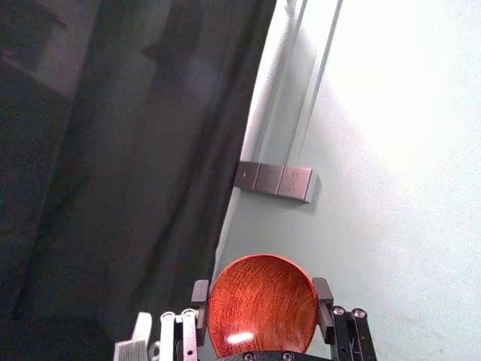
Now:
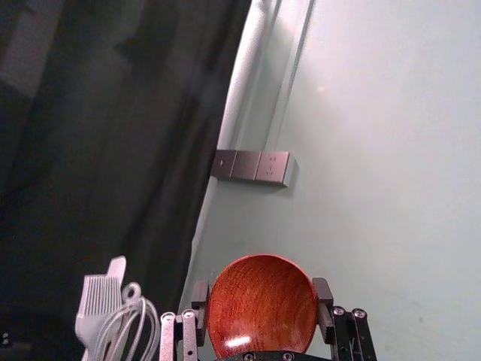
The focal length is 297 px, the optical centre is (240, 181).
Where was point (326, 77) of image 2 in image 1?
[351, 91]
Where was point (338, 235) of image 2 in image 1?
[359, 256]
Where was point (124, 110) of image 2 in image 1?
[150, 127]
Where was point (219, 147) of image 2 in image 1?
[242, 159]
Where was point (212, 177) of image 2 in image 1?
[235, 188]
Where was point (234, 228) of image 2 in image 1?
[256, 240]
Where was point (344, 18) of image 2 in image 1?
[372, 28]
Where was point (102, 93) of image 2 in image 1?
[130, 113]
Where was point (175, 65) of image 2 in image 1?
[199, 80]
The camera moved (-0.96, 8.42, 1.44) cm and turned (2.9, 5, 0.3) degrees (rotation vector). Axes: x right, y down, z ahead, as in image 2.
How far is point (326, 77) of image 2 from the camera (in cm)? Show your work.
Same point in image 1: (351, 91)
Lens distortion: small
Corrected for the turn = (351, 91) rotated by (-2.9, -5, -0.3) degrees = (321, 109)
Disparity in y = 109 - 77 = 32 px
Pixels from centre = 109 - 181 = -72 px
Depth = (focal length * move down - pixels from centre * move ahead) / disparity = (297 * 8.42 - (-72) * 1.44) / 32 = (2500.74 - (-103.68)) / 32 = 2604.42 / 32 = 81.4 cm
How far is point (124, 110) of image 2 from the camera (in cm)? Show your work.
Same point in image 1: (150, 127)
Lens distortion: small
Corrected for the turn = (150, 127) rotated by (-2.9, -5, -0.3) degrees = (121, 142)
Disparity in y = 142 - 110 = 32 px
Pixels from centre = 142 - 181 = -39 px
Depth = (focal length * move down - pixels from centre * move ahead) / disparity = (297 * 8.42 - (-39) * 1.44) / 32 = (2500.74 - (-56.16)) / 32 = 2556.9 / 32 = 79.9 cm
